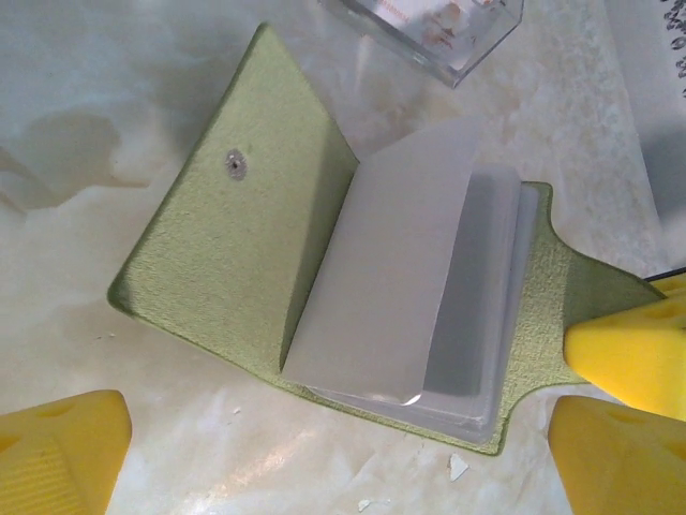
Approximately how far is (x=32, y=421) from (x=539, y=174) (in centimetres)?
33.2

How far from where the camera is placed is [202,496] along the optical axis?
0.440ft

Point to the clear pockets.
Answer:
(407, 290)

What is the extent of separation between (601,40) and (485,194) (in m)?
0.448

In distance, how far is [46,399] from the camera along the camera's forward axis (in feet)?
0.371

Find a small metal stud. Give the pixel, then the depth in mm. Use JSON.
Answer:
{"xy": [236, 163], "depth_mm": 128}

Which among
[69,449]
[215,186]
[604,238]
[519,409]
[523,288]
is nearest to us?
[69,449]

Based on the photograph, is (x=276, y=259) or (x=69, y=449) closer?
(x=69, y=449)

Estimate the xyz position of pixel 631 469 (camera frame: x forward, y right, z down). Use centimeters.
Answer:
(7.0, 5.0, 3.5)

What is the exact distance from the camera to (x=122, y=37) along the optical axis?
5.49 inches

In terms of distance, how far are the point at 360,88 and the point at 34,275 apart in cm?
16.0

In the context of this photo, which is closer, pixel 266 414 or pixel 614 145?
pixel 266 414

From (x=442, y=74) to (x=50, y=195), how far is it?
0.213 m

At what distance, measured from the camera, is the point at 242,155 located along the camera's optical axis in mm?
130

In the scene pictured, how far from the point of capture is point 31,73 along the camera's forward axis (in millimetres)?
122

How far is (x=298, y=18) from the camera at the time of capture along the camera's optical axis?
189 millimetres

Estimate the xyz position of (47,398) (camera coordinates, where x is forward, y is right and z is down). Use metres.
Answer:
(0.113, -0.078, 0.037)

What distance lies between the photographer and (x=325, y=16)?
0.200 m

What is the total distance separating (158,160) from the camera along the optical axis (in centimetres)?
14.1
